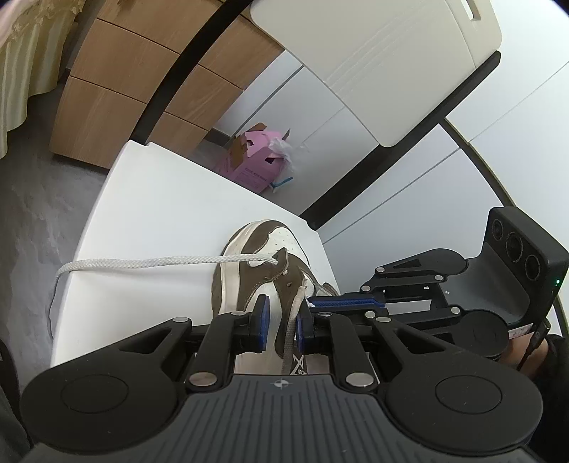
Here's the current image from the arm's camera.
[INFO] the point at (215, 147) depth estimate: 116.6 centimeters.
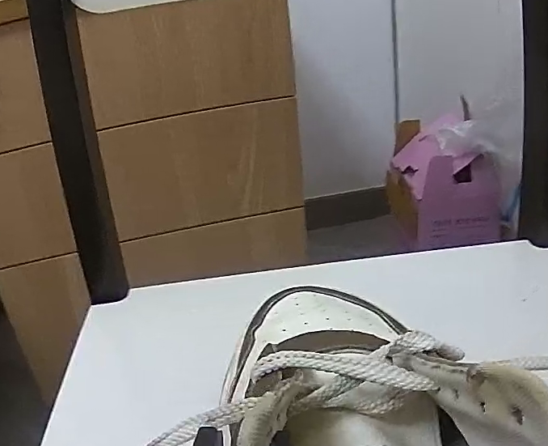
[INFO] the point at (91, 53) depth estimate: 62.2 centimeters.
